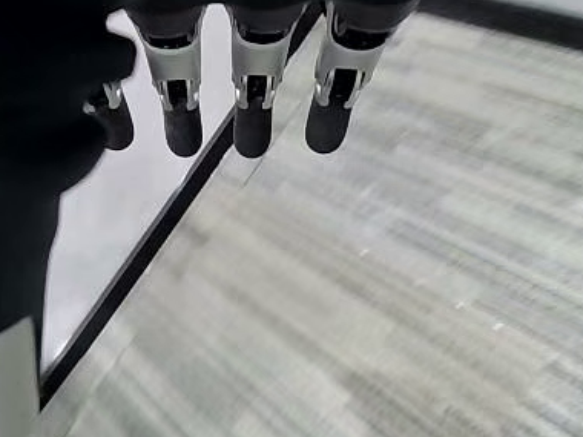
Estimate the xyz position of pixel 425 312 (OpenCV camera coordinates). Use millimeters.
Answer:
(172, 124, 665)

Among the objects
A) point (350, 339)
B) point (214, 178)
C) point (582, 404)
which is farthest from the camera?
point (214, 178)

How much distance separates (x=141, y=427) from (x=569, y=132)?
28.78 inches

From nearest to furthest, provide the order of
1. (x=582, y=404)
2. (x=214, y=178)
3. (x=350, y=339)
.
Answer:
(x=582, y=404)
(x=350, y=339)
(x=214, y=178)

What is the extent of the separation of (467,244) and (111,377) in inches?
22.89

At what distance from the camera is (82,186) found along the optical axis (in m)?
0.64

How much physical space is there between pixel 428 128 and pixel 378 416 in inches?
16.60

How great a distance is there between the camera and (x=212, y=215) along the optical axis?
83.2 centimetres

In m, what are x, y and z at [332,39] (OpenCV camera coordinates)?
(0.010, -0.047, 0.134)

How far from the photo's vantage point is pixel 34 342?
0.07 meters

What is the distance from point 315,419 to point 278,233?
0.28 metres

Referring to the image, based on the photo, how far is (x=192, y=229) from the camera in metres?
0.83

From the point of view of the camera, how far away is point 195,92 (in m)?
0.17

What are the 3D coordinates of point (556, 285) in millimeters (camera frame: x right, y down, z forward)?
(313, 83, 639)

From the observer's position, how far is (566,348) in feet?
2.00

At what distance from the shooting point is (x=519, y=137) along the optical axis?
726 mm

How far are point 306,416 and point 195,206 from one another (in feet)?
1.30

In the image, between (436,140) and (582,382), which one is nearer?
(582,382)

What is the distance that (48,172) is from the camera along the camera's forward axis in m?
0.06

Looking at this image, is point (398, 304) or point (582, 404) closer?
point (582, 404)

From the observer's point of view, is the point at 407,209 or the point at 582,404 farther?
the point at 407,209

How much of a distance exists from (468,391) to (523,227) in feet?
0.73

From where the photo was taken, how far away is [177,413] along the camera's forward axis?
2.299ft
